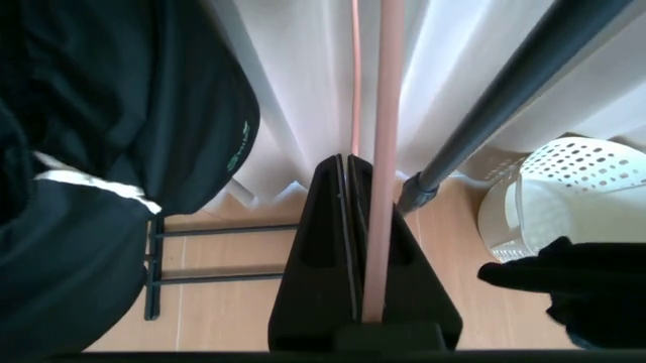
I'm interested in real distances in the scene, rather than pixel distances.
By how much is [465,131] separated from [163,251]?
1.233 m

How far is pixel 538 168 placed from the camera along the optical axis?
1.066m

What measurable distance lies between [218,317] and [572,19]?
1212 mm

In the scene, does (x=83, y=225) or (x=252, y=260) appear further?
(x=252, y=260)

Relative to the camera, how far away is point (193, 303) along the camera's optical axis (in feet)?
3.730

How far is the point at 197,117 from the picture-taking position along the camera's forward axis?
0.378 metres

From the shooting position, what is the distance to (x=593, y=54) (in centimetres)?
49.3

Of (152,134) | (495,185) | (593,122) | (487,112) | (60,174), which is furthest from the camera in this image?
(495,185)

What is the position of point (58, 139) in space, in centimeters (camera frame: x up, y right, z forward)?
(3.1, -20.3, 25.3)

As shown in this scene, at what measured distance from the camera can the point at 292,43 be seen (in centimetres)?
40.4

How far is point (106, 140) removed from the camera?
0.308 metres

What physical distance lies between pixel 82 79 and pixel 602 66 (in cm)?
68.0

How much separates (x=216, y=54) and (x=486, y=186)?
1.088 m

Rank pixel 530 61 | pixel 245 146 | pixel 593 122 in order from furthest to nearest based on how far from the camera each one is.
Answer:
pixel 593 122, pixel 245 146, pixel 530 61

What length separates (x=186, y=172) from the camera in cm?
43.4

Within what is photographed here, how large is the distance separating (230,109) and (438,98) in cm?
43.5

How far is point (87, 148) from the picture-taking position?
0.921 ft

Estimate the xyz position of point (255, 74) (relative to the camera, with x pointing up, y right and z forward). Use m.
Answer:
(0.140, -0.086, 0.439)

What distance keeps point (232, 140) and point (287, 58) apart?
0.151m

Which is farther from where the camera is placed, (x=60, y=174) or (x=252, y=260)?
(x=252, y=260)

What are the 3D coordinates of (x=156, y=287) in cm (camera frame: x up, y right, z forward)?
(-38.1, -57.6, 115.2)

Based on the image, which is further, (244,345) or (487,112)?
(244,345)

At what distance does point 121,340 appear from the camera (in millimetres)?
1116
